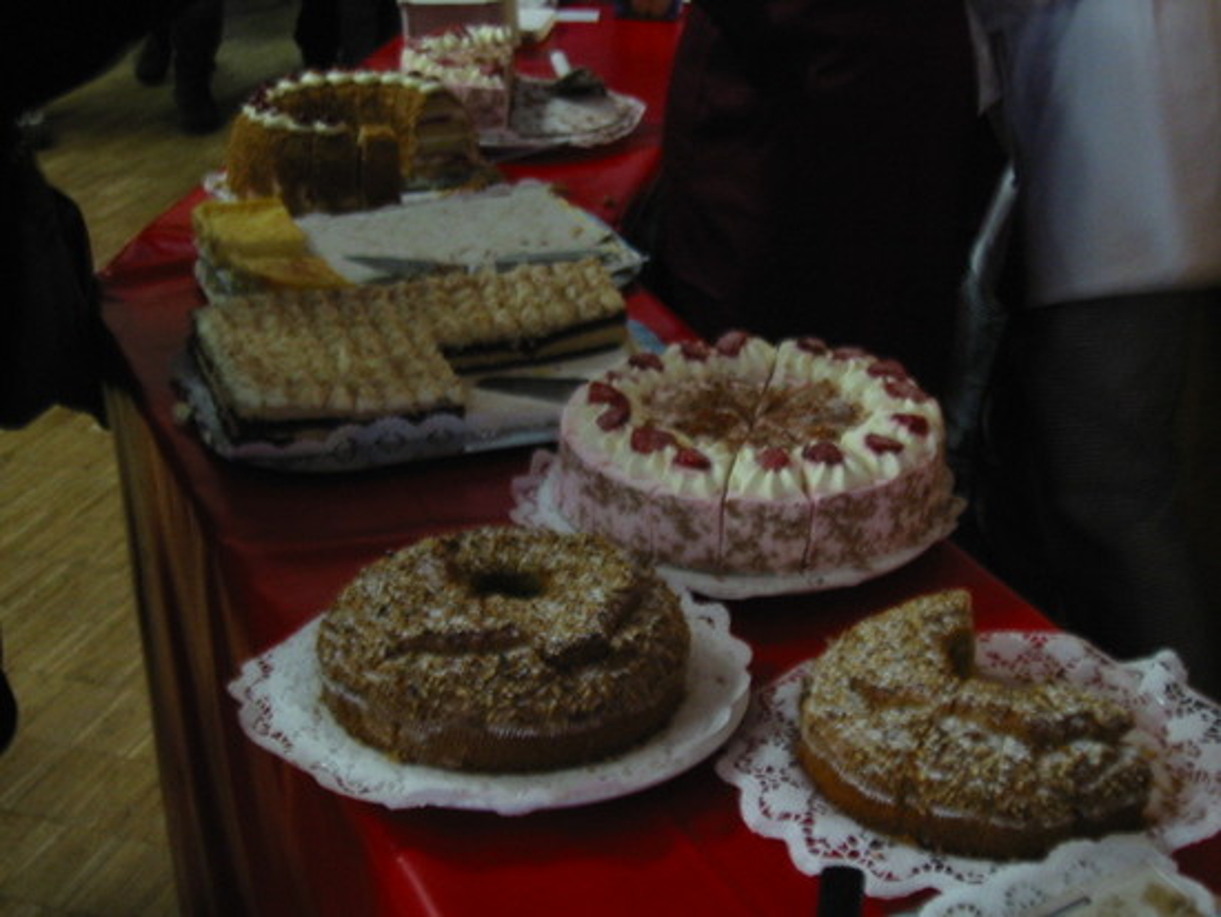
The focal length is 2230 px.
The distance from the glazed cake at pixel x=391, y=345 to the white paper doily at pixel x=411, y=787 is 0.62 m.
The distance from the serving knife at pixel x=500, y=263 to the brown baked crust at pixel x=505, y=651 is 0.80 m.
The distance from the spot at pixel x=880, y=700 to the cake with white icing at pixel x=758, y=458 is 0.27 m.
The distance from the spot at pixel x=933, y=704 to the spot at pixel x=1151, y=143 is 0.79 m.
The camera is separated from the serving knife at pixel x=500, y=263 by 2.15 m.
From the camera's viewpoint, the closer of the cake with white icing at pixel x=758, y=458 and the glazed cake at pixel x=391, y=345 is the cake with white icing.
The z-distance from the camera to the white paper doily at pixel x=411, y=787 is 1.36 m.
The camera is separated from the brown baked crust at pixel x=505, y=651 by 1.41 m.
